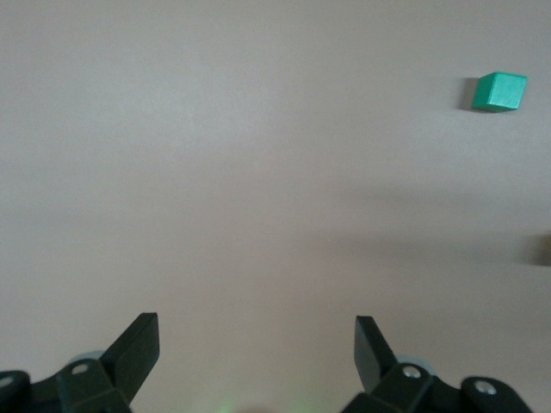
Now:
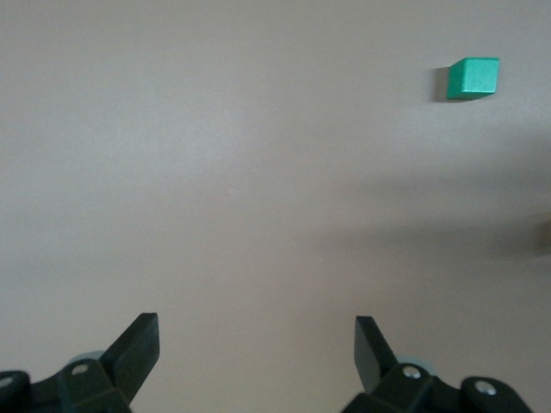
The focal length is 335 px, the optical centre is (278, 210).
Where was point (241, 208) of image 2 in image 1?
[262, 181]
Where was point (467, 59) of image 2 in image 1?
[497, 73]
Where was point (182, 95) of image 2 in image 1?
[224, 66]
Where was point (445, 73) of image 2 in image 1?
[474, 83]
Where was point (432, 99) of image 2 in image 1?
[458, 106]
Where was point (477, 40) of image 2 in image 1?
[510, 56]
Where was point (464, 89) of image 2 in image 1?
[489, 101]
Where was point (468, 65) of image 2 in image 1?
[497, 79]
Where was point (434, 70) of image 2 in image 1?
[464, 79]
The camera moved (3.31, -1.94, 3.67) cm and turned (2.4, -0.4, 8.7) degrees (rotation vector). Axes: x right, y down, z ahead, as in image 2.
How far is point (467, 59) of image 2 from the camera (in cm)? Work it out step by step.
Same point in image 1: (497, 73)
Lens distortion: small
Without the rotation = (497, 73) rotated by (-2.4, 0.4, -8.7) degrees = (474, 57)
Parallax in x = 474 - 467 = 7 px, too small to triangulate
Depth by eye ≈ 47.5 cm
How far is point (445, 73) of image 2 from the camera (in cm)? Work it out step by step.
Same point in image 1: (474, 83)
Lens distortion: small
Without the rotation = (474, 83) rotated by (-2.4, 0.4, -8.7) degrees = (454, 71)
Parallax in x = 454 - 445 = 9 px, too small to triangulate
Depth by eye ≈ 52.3 cm
